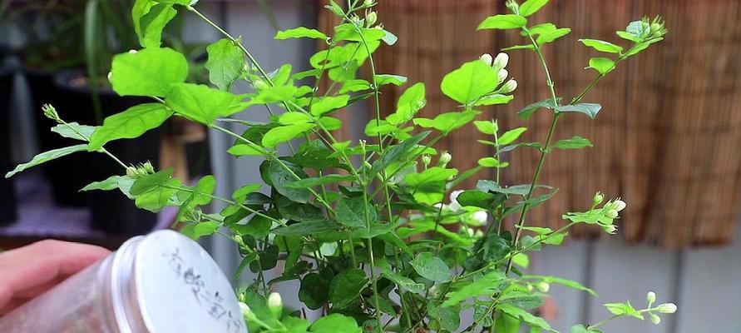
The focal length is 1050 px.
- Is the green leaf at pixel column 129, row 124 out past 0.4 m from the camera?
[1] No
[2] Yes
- 2
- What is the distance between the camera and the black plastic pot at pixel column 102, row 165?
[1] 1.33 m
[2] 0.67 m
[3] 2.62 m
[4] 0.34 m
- 1
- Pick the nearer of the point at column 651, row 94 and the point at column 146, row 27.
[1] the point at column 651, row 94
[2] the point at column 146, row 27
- 2
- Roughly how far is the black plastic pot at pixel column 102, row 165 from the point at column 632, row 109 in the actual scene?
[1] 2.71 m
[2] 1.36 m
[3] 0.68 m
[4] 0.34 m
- 3
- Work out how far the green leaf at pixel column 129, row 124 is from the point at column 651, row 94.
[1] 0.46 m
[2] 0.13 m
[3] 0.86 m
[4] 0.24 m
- 3
